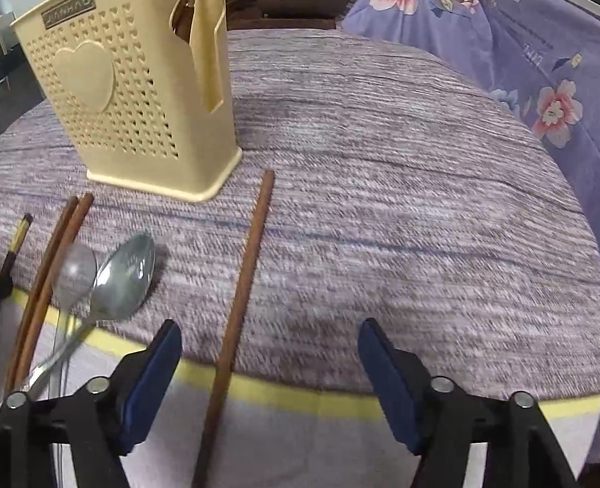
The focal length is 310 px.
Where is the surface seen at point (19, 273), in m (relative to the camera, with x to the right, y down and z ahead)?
(-0.204, 0.023, 0.156)

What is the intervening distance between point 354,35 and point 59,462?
0.603m

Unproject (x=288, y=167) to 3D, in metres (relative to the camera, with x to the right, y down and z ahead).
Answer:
(-0.008, -0.054, 0.215)

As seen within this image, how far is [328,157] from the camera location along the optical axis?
220mm

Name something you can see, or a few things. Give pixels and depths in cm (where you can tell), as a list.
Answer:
- single brown chopstick [244, 280]: 16.0 cm
- purple floral cloth [570, 120]
- cream perforated utensil holder [138, 90]: 13.2 cm
- gold band [18, 235]

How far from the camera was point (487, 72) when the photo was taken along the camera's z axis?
2.019 ft

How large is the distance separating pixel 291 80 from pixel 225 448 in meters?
0.338

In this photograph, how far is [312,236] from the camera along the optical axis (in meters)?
0.179

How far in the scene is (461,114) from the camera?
0.274 meters

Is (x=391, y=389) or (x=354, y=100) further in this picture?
(x=354, y=100)

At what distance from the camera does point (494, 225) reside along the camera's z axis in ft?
0.590

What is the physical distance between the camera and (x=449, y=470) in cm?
4.6

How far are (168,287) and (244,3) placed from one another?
2.777ft

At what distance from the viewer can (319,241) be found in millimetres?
176

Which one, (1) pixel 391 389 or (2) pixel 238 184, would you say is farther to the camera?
(2) pixel 238 184

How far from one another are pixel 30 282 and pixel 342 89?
0.335 m

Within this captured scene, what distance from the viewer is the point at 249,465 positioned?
0.104 m

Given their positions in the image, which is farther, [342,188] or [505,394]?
[342,188]
